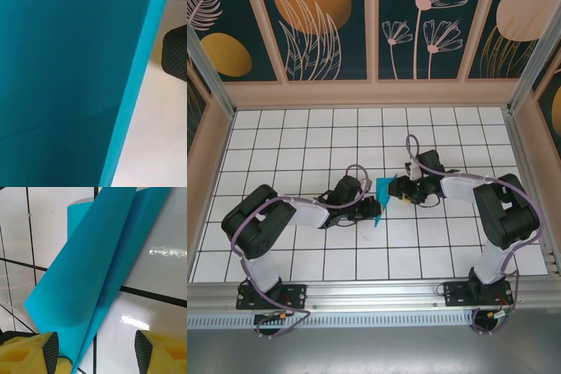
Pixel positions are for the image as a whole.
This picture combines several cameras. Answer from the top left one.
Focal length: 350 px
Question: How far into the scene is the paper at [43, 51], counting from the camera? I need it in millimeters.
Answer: 92 mm

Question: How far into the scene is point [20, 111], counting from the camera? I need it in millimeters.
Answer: 89 mm

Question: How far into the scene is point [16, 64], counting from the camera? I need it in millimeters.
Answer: 89 mm

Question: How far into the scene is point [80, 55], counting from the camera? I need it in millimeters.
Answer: 96 mm

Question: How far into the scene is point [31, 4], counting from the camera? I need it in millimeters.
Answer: 90 mm

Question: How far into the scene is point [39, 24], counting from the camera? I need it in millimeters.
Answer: 91 mm

